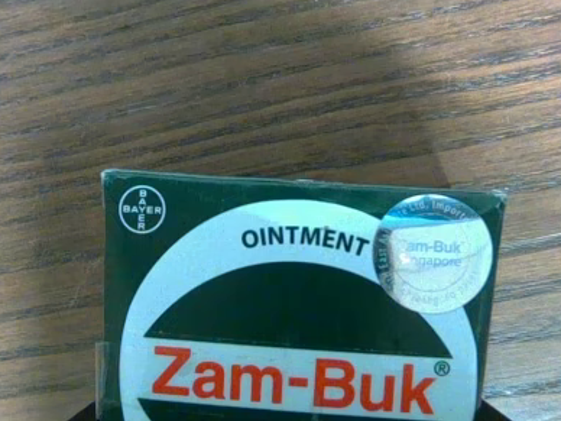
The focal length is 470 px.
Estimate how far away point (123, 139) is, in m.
0.100
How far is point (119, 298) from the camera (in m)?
0.072
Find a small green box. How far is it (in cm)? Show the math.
Position in the image: (297, 290)
Edge pixels: (105, 335), (483, 357)
Span in the image = sqrt((483 - 105)**2 + (357 - 335)**2) = 379 px
Physical span ~ 5.7 cm
Distance = focal length * physical span / span in the image = 470 * 5.7 / 379 = 7.1 cm
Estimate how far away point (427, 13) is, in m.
0.094
